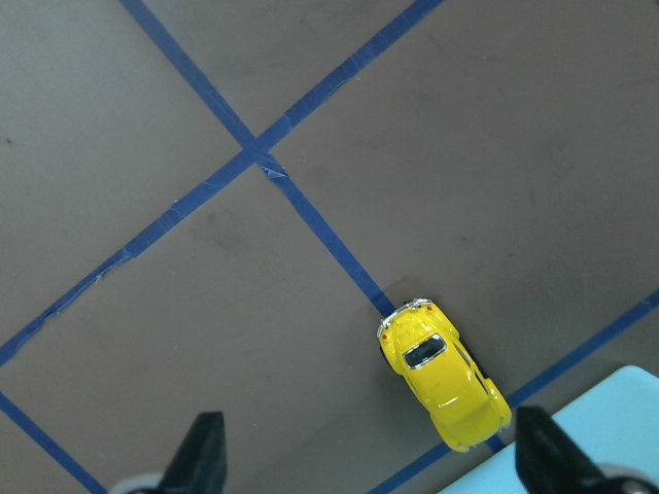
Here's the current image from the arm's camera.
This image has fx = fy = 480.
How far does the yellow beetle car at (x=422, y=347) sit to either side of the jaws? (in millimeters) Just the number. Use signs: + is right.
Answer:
+41
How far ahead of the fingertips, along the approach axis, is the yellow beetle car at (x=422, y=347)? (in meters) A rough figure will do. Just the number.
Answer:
0.12
